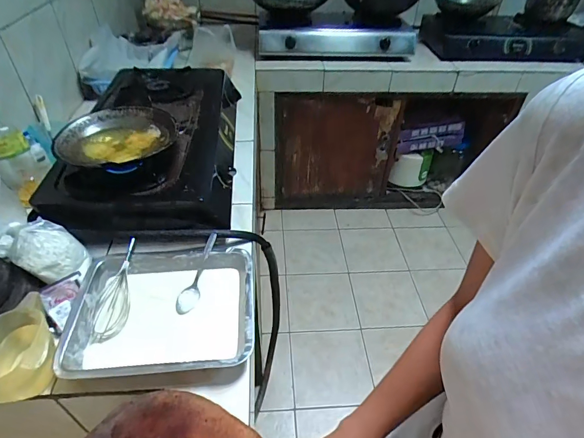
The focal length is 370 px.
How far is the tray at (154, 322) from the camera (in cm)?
66.3
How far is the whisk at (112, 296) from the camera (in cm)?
67.4
